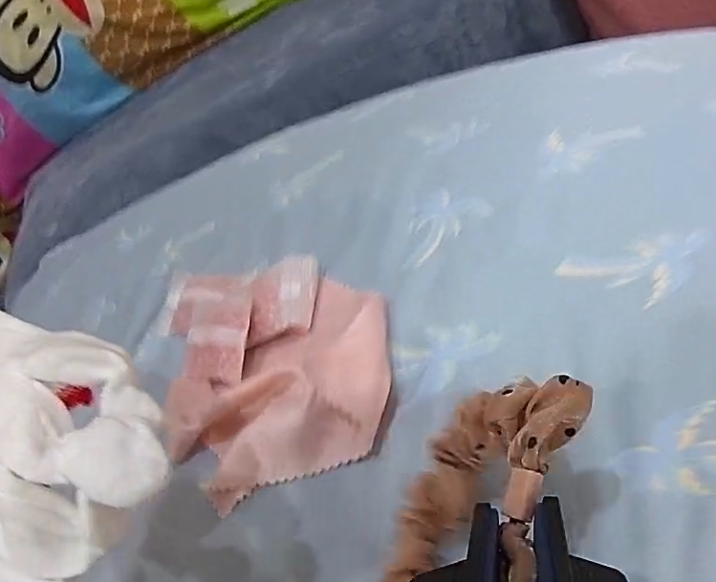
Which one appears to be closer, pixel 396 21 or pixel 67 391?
pixel 67 391

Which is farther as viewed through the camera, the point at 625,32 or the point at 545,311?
the point at 625,32

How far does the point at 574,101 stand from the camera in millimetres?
300

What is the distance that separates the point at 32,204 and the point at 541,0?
0.69 metres

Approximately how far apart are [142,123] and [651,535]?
2.399 feet

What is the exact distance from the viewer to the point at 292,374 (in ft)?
0.68

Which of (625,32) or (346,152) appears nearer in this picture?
(346,152)

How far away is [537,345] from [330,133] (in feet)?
0.81

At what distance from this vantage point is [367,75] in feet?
1.94

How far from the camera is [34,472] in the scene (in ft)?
0.39

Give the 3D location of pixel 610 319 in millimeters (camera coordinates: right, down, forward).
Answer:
(86, 9, 189)

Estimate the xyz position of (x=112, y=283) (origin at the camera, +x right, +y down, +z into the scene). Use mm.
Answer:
(-177, -11, 399)

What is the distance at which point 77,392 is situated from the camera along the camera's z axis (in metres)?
0.14

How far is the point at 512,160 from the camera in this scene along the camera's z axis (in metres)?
0.28

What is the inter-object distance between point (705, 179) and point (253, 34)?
752mm

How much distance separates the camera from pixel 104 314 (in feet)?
1.22

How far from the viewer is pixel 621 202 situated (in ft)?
0.75
